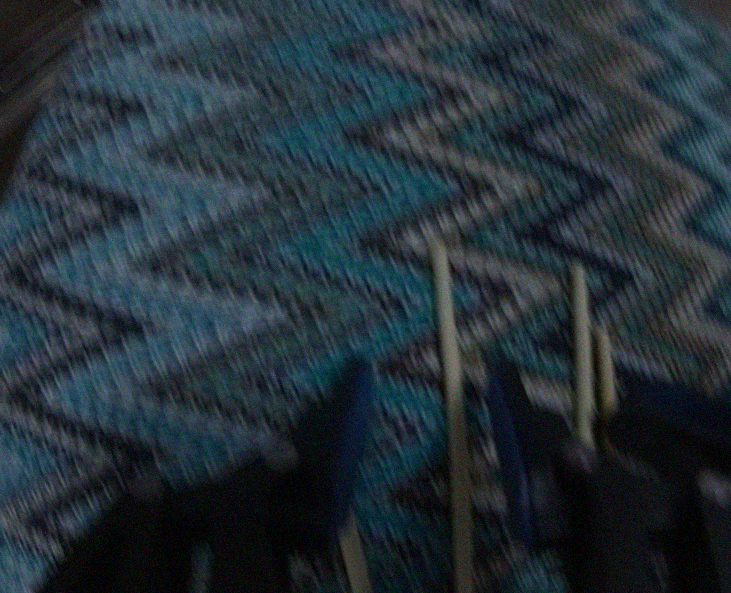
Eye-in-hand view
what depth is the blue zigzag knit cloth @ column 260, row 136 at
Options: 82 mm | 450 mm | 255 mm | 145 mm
145 mm
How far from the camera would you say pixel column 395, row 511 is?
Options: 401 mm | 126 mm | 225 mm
126 mm
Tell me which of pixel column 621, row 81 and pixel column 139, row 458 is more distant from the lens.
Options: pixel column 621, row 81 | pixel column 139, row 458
pixel column 621, row 81
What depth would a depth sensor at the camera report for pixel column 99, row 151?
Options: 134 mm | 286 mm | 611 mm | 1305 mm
134 mm
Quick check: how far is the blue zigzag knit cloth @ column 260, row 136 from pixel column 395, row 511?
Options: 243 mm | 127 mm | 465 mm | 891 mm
127 mm
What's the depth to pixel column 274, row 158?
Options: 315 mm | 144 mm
144 mm
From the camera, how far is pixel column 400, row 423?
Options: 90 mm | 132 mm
132 mm
